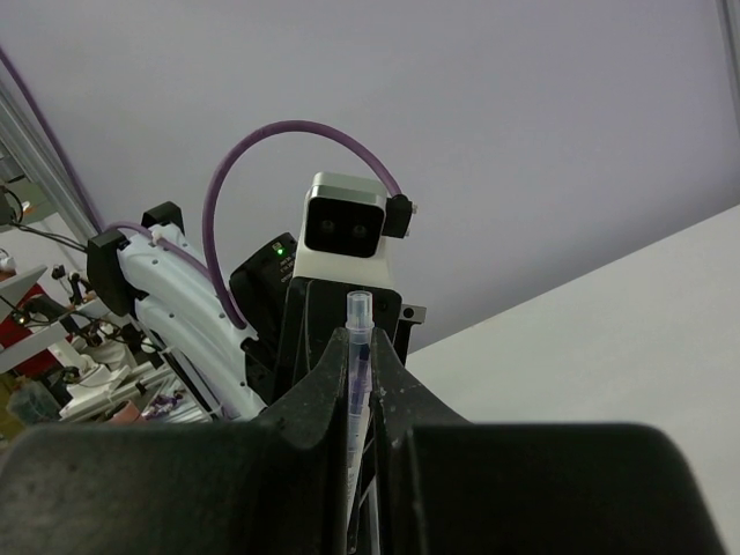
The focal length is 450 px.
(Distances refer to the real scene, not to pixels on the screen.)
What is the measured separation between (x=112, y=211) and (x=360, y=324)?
726mm

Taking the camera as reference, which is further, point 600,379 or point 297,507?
point 600,379

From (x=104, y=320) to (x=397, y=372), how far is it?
0.777 metres

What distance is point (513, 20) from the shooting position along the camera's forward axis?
655 millimetres

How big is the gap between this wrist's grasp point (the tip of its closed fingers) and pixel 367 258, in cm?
11.4

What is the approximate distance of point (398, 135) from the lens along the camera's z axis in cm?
70.2

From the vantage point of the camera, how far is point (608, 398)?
0.481 metres

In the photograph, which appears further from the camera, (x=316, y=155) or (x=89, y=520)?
(x=316, y=155)

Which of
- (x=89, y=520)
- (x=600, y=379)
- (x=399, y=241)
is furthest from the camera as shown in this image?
(x=399, y=241)

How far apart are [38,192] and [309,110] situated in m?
0.434

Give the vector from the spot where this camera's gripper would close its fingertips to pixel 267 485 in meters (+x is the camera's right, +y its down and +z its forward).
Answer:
(-0.008, 0.000, -0.104)

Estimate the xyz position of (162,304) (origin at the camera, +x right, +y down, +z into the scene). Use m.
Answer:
(-0.209, 0.027, 0.457)

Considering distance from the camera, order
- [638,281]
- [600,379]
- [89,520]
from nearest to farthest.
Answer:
[89,520] < [600,379] < [638,281]

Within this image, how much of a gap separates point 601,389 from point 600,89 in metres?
0.468

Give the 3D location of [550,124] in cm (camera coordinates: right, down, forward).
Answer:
(28.7, -24.2, 70.5)

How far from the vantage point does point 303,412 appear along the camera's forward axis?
0.275 feet

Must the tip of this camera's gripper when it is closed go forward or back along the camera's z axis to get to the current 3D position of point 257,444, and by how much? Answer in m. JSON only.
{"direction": "back", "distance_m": 0.109}

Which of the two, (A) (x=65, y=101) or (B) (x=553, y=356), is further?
(A) (x=65, y=101)

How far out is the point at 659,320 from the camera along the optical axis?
1.802 ft

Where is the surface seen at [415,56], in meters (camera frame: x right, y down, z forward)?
(0.071, -0.330, 0.666)

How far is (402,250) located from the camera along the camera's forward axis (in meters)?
0.764

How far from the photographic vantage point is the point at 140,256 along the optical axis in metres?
0.432

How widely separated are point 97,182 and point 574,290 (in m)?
0.764

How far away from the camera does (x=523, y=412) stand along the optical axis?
1.703 feet

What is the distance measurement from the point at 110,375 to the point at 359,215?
1.334 m

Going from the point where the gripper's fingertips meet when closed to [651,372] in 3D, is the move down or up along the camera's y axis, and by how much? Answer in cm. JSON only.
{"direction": "down", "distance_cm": 8.1}

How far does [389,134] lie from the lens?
701 millimetres
